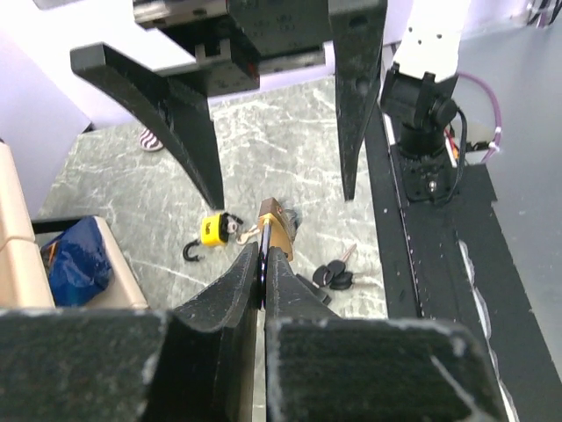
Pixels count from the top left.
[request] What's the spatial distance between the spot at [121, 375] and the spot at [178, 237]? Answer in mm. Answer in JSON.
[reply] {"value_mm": 581}
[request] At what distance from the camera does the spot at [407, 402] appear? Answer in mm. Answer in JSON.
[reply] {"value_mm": 30}
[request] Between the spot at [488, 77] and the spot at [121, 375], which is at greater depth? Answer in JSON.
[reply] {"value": "spot at [488, 77]"}
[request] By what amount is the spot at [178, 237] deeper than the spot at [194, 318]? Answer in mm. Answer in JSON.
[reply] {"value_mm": 516}
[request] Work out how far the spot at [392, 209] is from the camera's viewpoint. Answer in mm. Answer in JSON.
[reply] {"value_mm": 505}
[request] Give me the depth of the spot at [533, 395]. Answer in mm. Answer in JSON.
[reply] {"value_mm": 339}
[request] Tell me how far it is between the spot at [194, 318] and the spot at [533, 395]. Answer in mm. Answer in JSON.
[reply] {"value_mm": 411}
